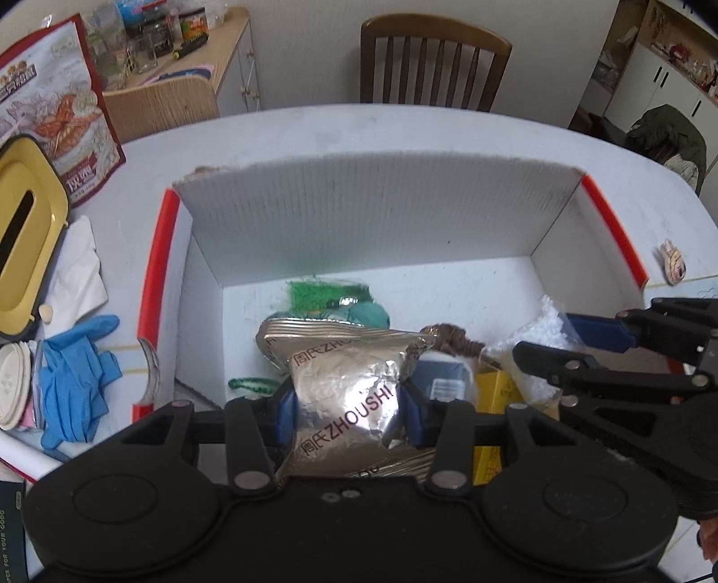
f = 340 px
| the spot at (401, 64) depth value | 77.9 centimeters |
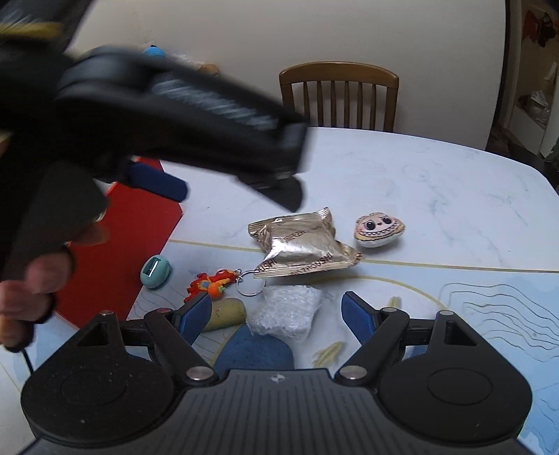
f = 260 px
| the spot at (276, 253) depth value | 22.5 centimeters |
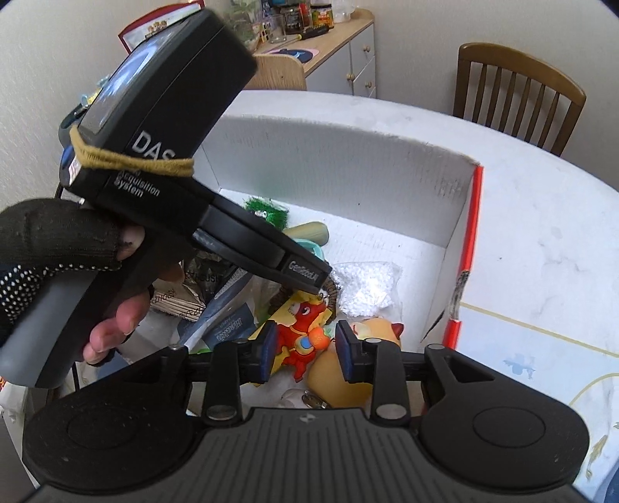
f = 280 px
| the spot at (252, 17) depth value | 55.8 centimeters |
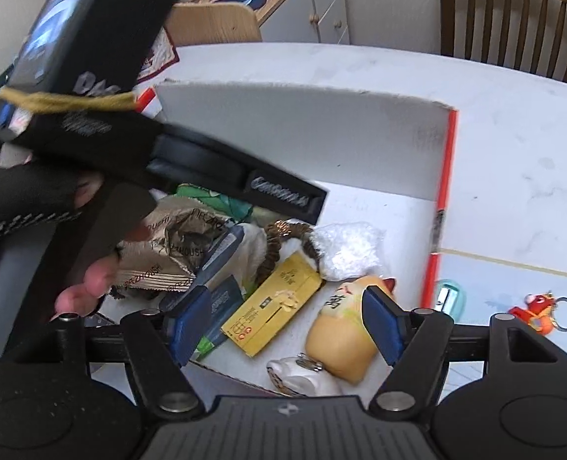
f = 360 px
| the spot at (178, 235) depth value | 26.0 centimeters |
